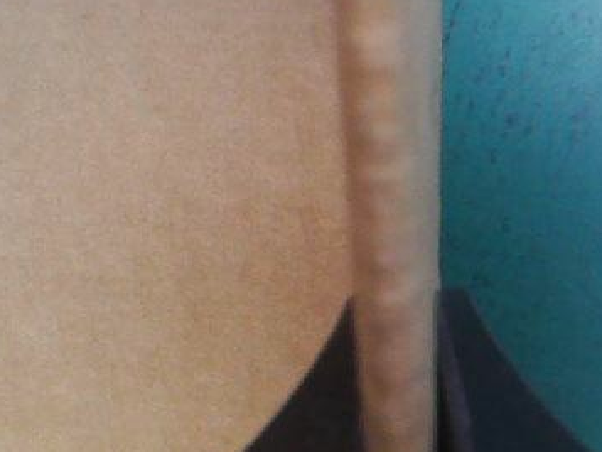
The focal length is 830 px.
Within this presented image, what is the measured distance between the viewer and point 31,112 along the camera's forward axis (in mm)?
183

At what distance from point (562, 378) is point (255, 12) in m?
0.19

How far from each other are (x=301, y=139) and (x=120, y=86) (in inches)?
1.54

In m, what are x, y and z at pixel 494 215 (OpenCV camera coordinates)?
(0.072, -0.004, 0.305)

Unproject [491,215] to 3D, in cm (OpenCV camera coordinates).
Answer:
(7.1, -0.4, 30.6)

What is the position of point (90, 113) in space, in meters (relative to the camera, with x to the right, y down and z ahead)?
(-0.044, -0.024, 0.180)

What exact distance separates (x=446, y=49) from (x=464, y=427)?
0.831ft

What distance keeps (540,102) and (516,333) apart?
8.5 centimetres

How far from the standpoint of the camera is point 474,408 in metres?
0.09

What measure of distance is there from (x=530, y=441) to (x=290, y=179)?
10.0cm

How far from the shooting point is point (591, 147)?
28.9 cm

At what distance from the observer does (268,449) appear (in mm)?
83

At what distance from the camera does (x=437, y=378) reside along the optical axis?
0.10 metres

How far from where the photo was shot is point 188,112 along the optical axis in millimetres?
174

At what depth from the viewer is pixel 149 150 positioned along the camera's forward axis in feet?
0.59

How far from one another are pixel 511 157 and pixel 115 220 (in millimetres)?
167

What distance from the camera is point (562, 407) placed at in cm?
29.0

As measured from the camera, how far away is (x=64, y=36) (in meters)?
0.17
